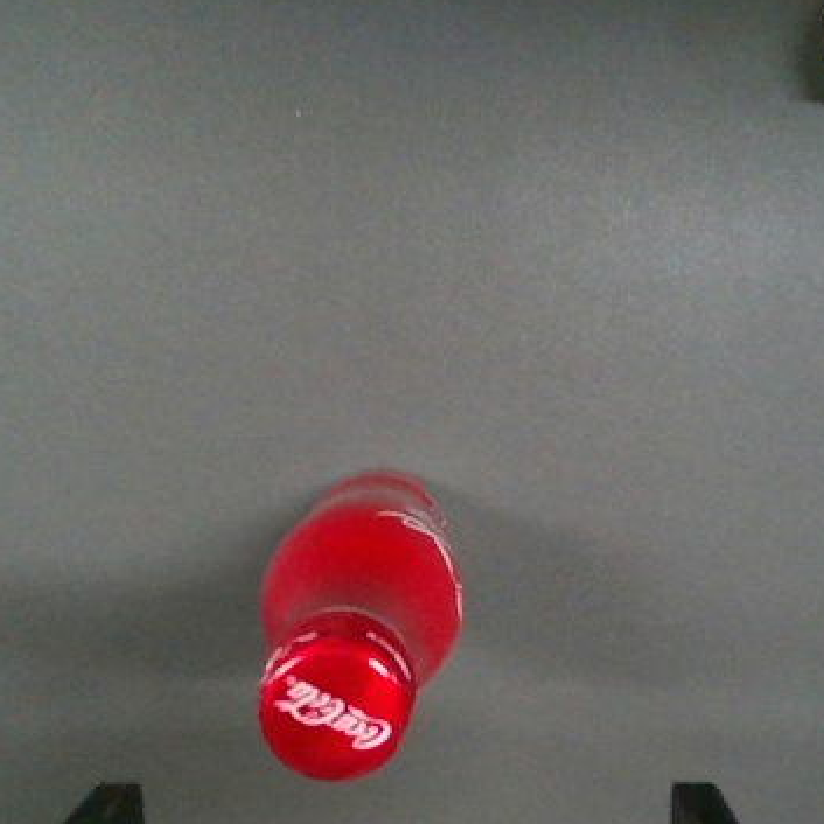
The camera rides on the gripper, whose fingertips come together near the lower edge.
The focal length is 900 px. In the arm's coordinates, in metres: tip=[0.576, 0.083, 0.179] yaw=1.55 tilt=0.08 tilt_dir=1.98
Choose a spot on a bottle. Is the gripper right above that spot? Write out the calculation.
Bottle: at (358, 622)
Going straight down, the gripper lands at: (398, 584)
Gap right in the image ≈ -0.007 m
Gap up in the image ≈ 0.027 m (as if seen from straight overhead; perspective puts the point's pixel below the landing spot)
Image right, in the arm's axes = (cos(yaw), sin(yaw)) = (cos(1.55), sin(1.55)) = (0.021, 1.000)
Image up, in the arm's axes = (-sin(yaw), cos(yaw)) = (-1.000, 0.021)
Move = gap right · image right + gap up · image up = -0.007 · (0.021, 1.000) + 0.027 · (-1.000, 0.021) = (-0.027, -0.006) m
Goal = tip + move = (0.576, 0.083) + (-0.027, -0.006) = (0.549, 0.077) m
Length of the move = √((-0.027)² + (-0.006)²) = 0.028 m
Lined up (within 0.02 m)? 0.028 ≥ 0.02, so no
